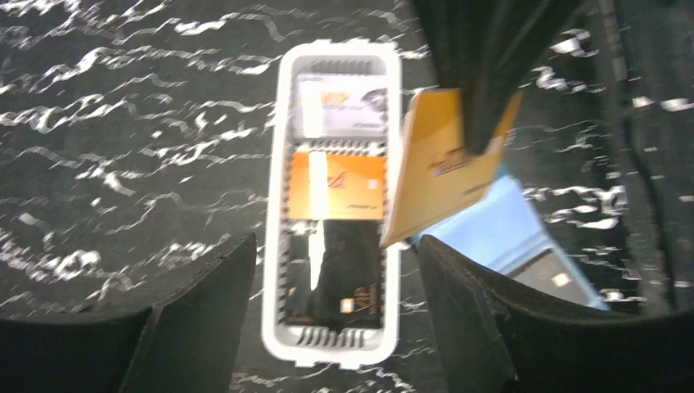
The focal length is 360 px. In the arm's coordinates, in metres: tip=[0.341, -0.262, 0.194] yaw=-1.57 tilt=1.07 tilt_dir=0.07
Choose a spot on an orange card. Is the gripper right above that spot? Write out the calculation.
Orange card: pixel (335, 180)
Where the gripper would land: (360, 256)
Gap right in the picture: about -0.021 m
Gap up in the picture: about 0.066 m
Picture right, in the arm's axes = (cos(yaw), sin(yaw)) = (cos(-1.57), sin(-1.57)) = (0.001, -1.000)
Picture up, in the arm's axes = (-sin(yaw), cos(yaw)) = (1.000, 0.001)
Move = gap right * picture right + gap up * picture up = -0.021 * (0.001, -1.000) + 0.066 * (1.000, 0.001) = (0.066, 0.021) m
Goal = tip + move = (0.341, -0.262) + (0.066, 0.021) = (0.407, -0.241) m
Length of the move = sqrt(0.066^2 + 0.021^2) = 0.069 m
Lined up (within 0.02 m)? 0.069 >= 0.02, so no
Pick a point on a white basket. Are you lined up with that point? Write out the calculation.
White basket: pixel (309, 345)
Where the gripper would land: (360, 256)
Gap right in the picture: about -0.041 m
Gap up in the picture: about -0.073 m
Picture right, in the arm's axes = (cos(yaw), sin(yaw)) = (cos(-1.57), sin(-1.57)) = (0.001, -1.000)
Picture up, in the arm's axes = (-sin(yaw), cos(yaw)) = (1.000, 0.001)
Move = gap right * picture right + gap up * picture up = -0.041 * (0.001, -1.000) + (-0.073) * (1.000, 0.001) = (-0.073, 0.041) m
Goal = tip + move = (0.341, -0.262) + (-0.073, 0.041) = (0.268, -0.221) m
Length of the move = sqrt((-0.073)^2 + 0.041^2) = 0.084 m
Lined up (within 0.02 m)? 0.084 >= 0.02, so no
